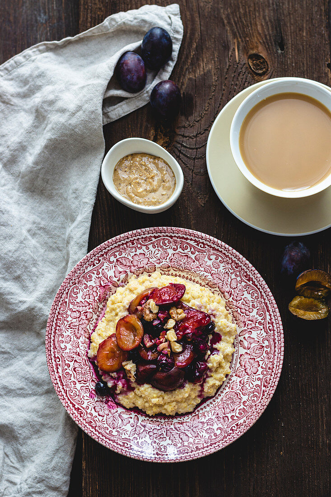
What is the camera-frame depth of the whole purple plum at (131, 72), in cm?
79.0
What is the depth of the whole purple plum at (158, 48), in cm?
78.8
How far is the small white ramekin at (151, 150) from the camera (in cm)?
76.8
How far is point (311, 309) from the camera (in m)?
0.78
